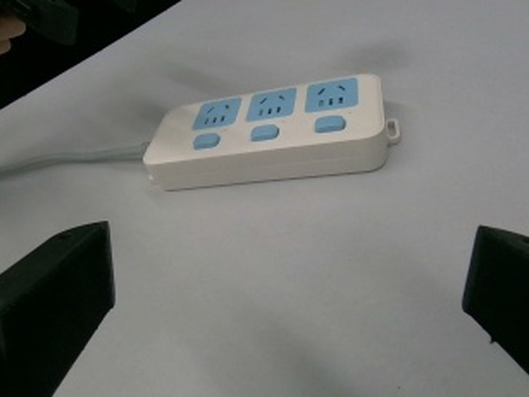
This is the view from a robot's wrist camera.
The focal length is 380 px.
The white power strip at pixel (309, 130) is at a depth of 23.0cm.
